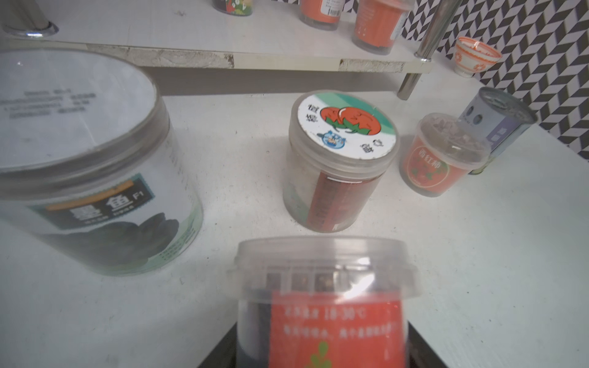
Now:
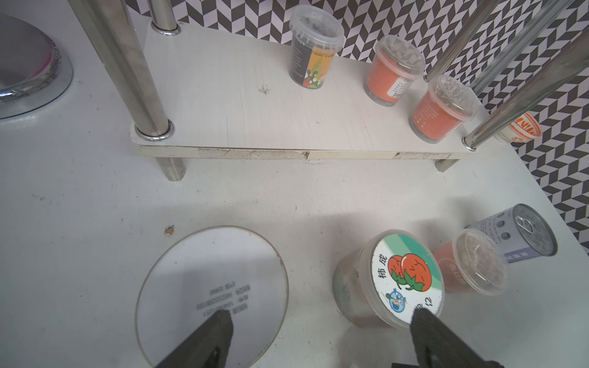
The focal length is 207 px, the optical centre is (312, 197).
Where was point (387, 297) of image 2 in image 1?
[320, 136]
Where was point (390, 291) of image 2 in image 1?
[323, 132]
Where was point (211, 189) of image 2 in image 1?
hidden
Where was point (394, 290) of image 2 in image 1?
[329, 132]
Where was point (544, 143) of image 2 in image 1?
[509, 70]
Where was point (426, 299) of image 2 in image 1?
[375, 141]
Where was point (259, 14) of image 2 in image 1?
out of view
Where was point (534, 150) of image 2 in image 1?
[501, 81]
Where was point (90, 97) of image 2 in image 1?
out of view
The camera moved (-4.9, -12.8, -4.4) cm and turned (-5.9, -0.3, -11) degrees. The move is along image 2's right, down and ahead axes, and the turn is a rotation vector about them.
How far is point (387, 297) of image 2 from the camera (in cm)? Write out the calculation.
Match in image 1: (320, 136)
Lens distortion: small, but non-square pixels can throw off triangulation
Depth ~ 17.4 cm
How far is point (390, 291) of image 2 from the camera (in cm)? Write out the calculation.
Match in image 1: (323, 132)
Lens distortion: small, but non-square pixels can throw off triangulation
Depth ~ 17.7 cm
